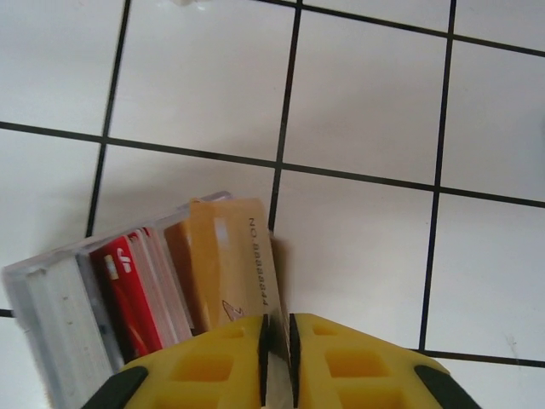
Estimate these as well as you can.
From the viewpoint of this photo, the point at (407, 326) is 20.1 centimetres away.
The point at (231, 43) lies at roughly 19.9 centimetres from the camera.
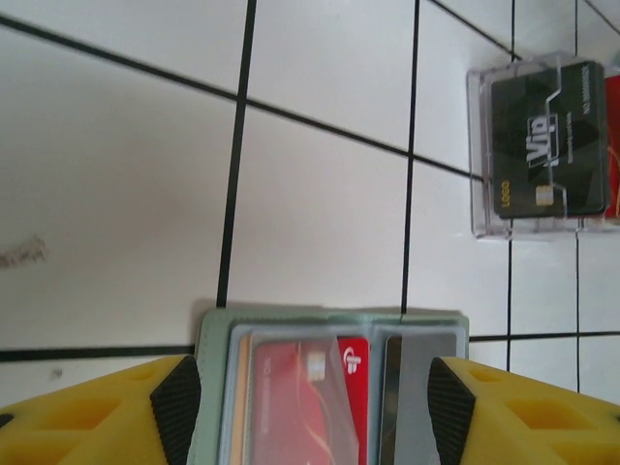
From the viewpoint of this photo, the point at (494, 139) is 23.9 centimetres away.
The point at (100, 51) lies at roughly 13.0 centimetres from the camera.
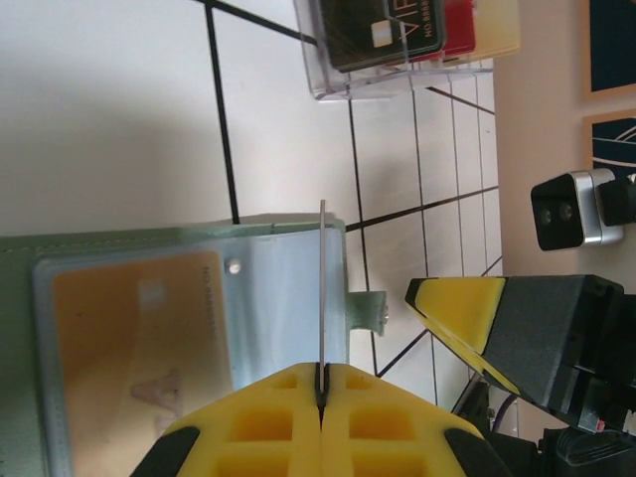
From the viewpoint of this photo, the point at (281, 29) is 18.3 centimetres away.
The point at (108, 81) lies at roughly 11.9 centimetres from the camera.
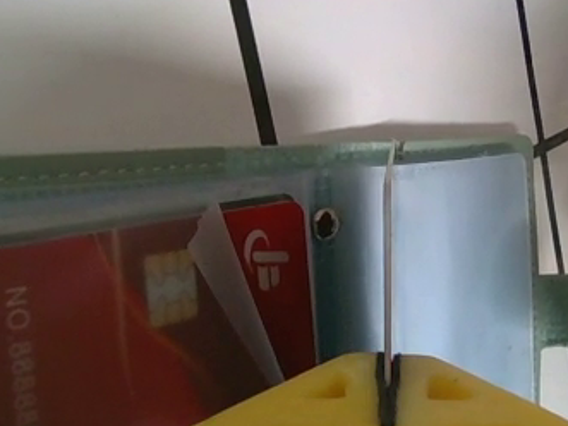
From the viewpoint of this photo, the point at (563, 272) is 20.8 centimetres away.
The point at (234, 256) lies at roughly 11.5 centimetres from the camera.
